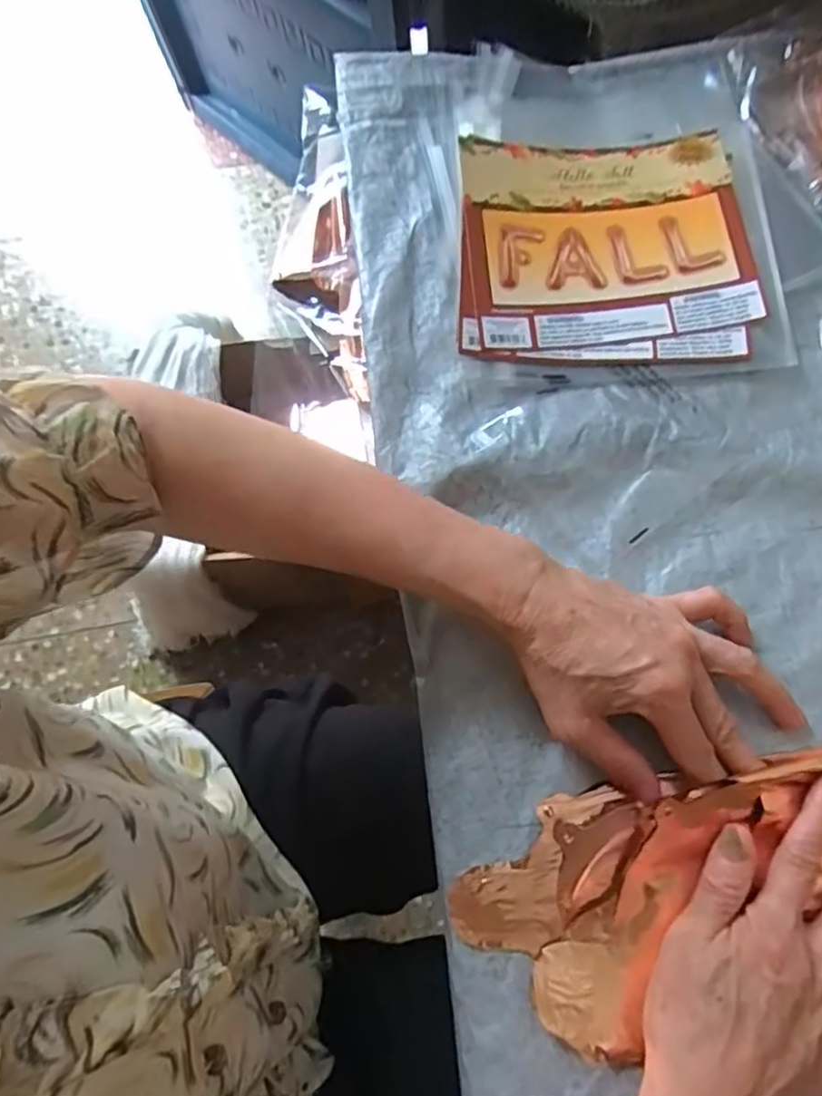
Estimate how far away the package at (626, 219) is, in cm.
44.9
